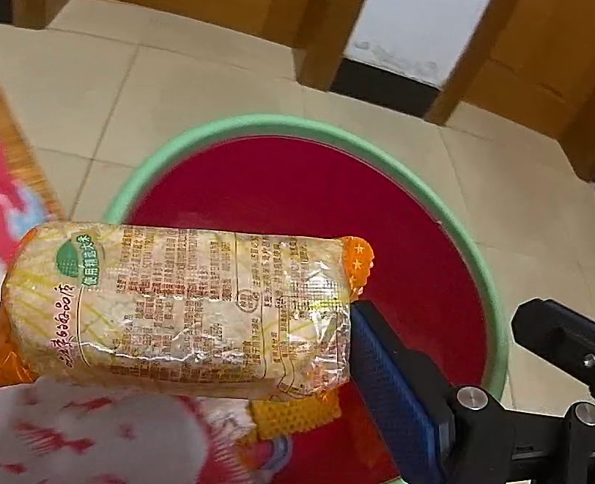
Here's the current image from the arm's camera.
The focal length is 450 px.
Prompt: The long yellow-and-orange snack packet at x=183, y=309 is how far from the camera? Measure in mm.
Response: 102 millimetres or so.

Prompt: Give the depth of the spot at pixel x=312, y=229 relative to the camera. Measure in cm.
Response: 37.2 centimetres from the camera.

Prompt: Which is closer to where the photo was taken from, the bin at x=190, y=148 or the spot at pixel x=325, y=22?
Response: Looks like the bin at x=190, y=148.

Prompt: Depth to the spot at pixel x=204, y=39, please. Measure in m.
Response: It's about 1.287 metres away.

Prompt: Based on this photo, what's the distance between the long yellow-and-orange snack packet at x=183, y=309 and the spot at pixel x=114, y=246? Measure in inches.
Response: Somewhere around 0.9 inches.

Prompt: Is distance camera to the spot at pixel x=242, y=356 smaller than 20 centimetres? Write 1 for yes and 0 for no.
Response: 1

